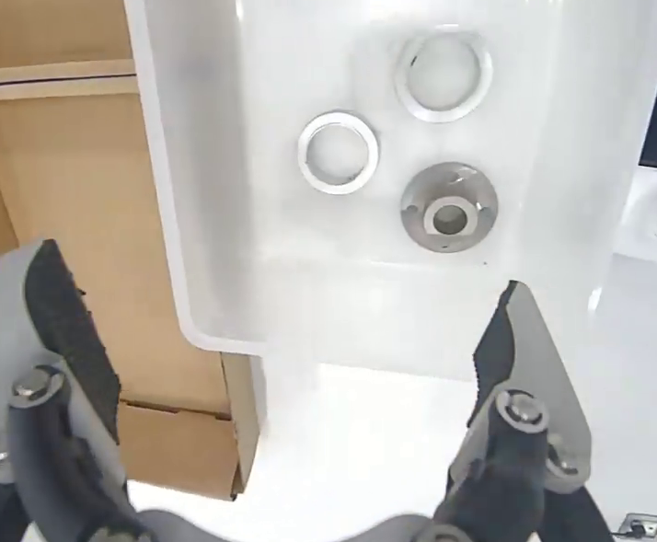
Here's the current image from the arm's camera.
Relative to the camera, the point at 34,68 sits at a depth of 212 mm.
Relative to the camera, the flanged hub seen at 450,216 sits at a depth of 264 mm.
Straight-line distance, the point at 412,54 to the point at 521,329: 187 mm.
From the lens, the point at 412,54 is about 240 mm away.
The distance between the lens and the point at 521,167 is 259 mm.
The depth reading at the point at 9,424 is 70 mm.
